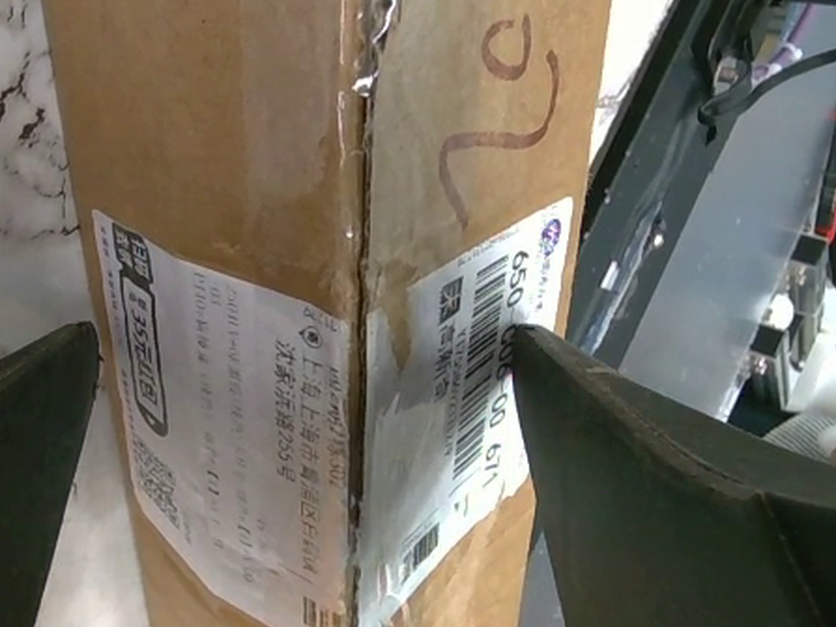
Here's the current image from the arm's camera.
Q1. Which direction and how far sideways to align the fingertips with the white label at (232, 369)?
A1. left 0.4 inches

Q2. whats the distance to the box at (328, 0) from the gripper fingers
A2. about 3.1 inches

